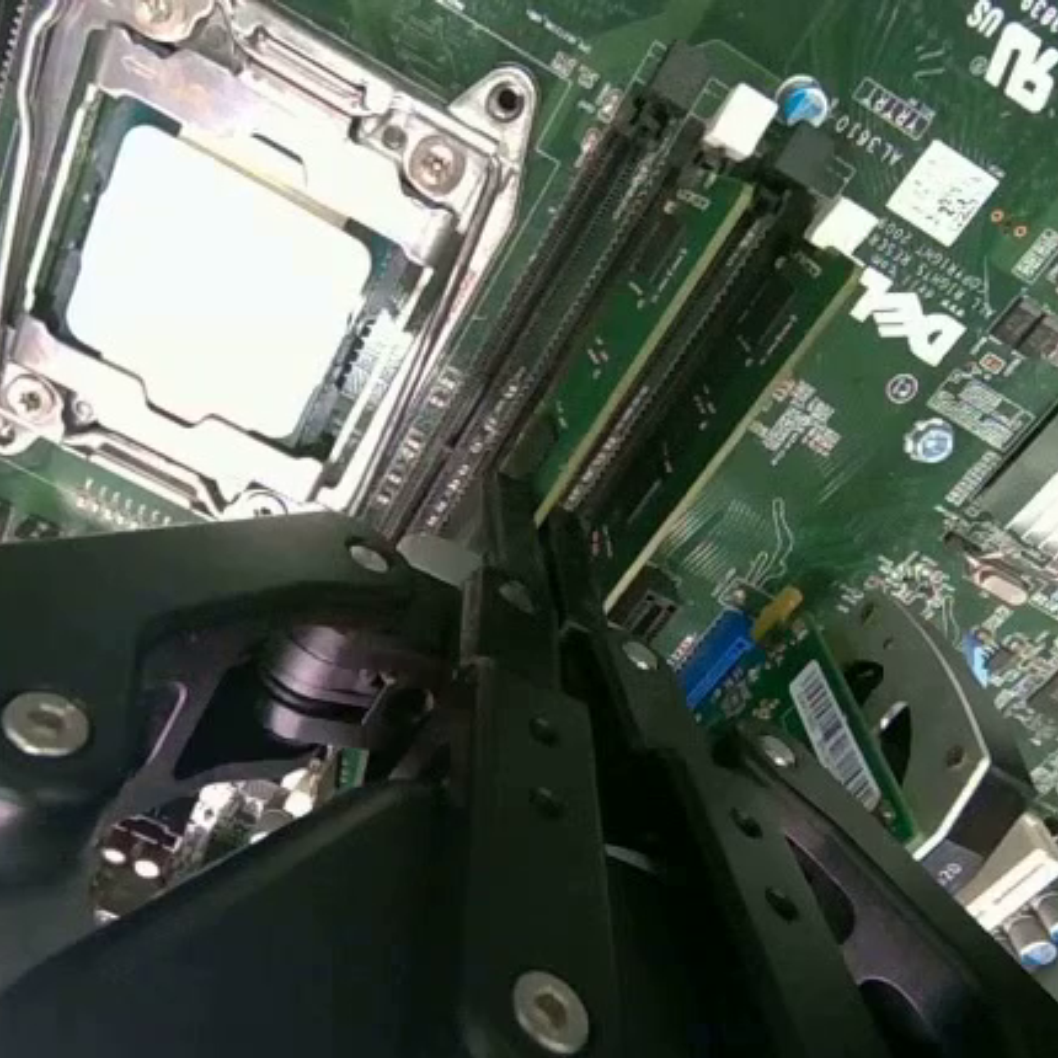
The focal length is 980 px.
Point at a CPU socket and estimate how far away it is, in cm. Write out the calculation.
Location: (249, 234)
Edge pixels: (0, 203), (462, 316)
Span in the image = sqrt((462 - 0)**2 + (316 - 203)**2) = 476 px
True span ~ 7.8 cm
Distance = focal length * true span / span in the image = 980 * 7.8 / 476 = 16.1 cm
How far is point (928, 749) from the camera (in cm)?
13.5
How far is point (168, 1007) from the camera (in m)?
0.062
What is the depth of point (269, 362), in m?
0.167
